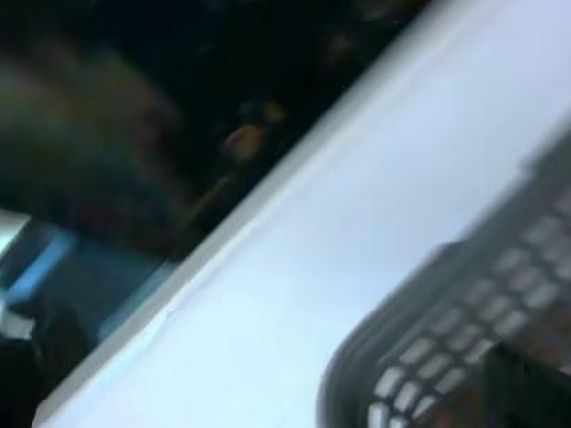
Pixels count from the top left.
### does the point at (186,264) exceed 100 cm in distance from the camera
no

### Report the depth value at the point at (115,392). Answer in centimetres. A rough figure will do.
It's about 56 cm away.

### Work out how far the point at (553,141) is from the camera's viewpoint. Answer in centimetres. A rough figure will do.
It's 39 cm away.

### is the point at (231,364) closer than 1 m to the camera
yes

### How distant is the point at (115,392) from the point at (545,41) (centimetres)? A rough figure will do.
I get 65 cm.

